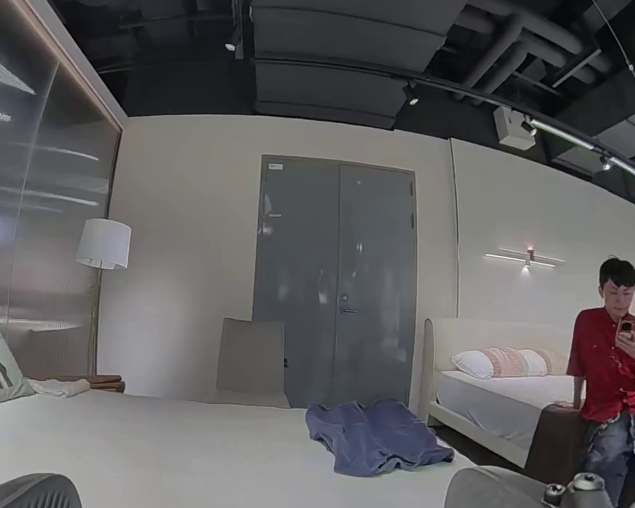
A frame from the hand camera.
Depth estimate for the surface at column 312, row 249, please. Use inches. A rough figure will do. 120 in.
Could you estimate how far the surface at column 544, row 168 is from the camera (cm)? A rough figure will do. 369 cm.
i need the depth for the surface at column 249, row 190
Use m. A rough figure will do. 3.04 m.
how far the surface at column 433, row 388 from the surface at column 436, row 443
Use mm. 2157 mm.
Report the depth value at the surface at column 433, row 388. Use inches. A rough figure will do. 108 in.
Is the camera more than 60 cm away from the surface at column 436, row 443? Yes.
